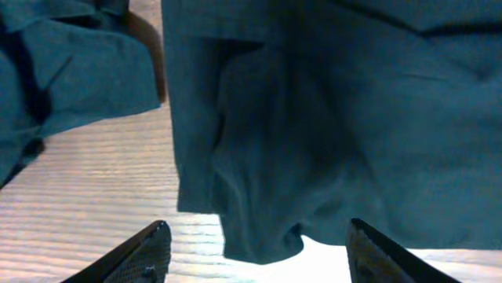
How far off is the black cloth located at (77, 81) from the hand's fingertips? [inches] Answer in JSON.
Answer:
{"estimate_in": 5.5}
